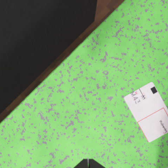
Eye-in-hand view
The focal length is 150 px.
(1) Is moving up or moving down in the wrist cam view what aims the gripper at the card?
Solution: Needs to go up.
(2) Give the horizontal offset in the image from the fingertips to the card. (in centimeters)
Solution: 10.6 cm to the right, roughly.
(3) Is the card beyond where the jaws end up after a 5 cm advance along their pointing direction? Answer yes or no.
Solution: yes
